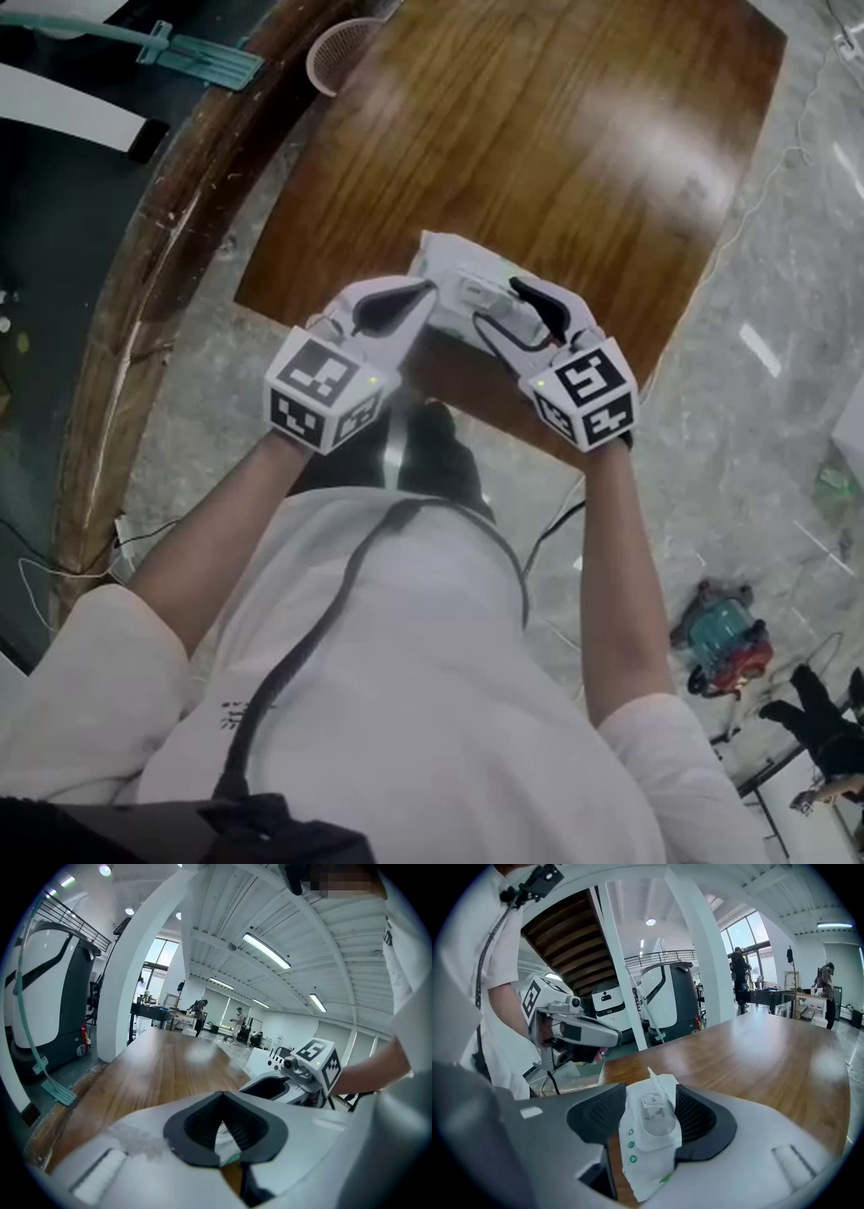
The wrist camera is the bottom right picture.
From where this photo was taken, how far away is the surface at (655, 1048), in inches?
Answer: 16.7 in, roughly.
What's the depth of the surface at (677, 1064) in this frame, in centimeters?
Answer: Estimated at 29.2 cm.
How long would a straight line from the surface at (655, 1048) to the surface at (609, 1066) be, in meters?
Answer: It comes to 0.200 m.
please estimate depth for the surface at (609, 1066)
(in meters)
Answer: It's roughly 0.376 m from the lens.
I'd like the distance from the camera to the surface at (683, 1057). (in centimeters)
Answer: It's 32.2 cm away.
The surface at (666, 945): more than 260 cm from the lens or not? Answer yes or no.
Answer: Yes
